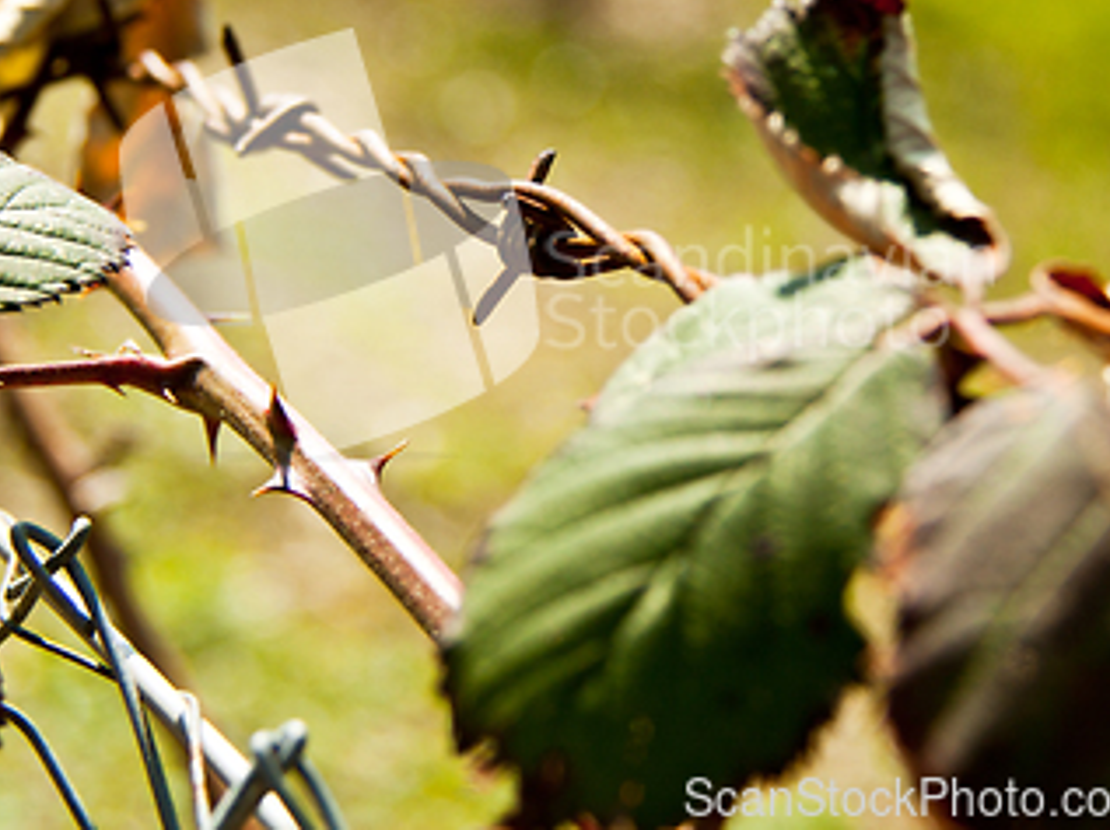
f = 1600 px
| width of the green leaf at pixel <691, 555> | 1.9 inches. |
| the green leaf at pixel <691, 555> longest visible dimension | 3.4 inches. |
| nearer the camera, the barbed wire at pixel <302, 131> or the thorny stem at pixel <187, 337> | The thorny stem. |
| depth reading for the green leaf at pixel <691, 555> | 8.3 inches. |
